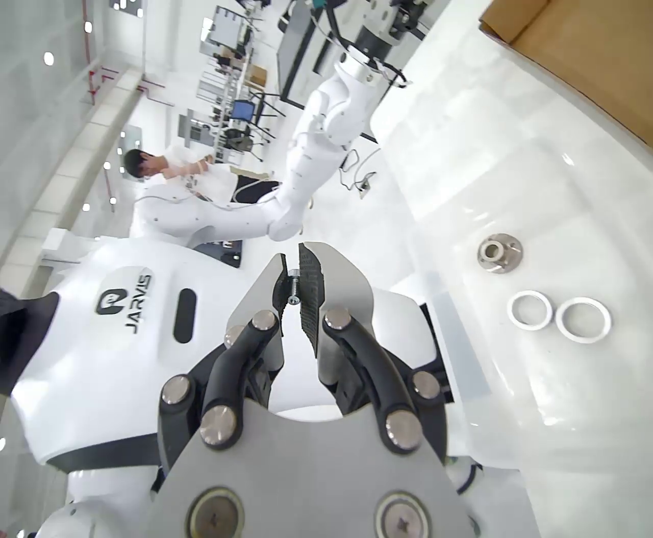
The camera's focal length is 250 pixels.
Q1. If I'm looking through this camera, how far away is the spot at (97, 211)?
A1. 443.0cm

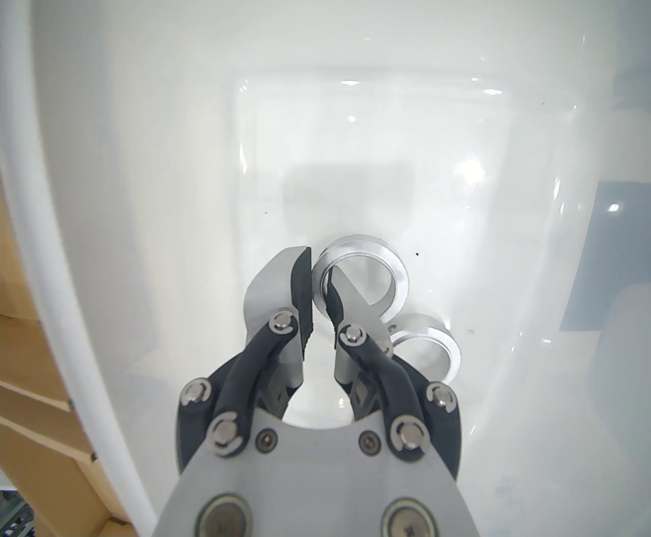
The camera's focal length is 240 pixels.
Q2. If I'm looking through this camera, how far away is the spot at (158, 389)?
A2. 20.6cm

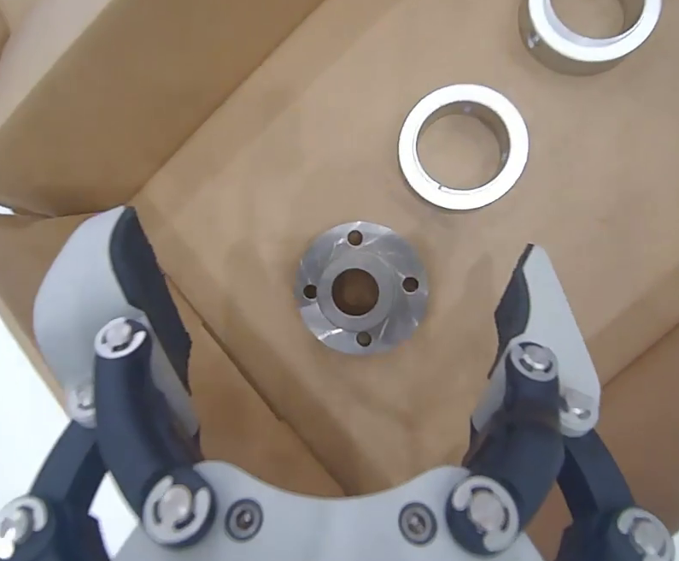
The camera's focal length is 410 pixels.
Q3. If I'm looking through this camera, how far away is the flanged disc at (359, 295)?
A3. 17.7cm

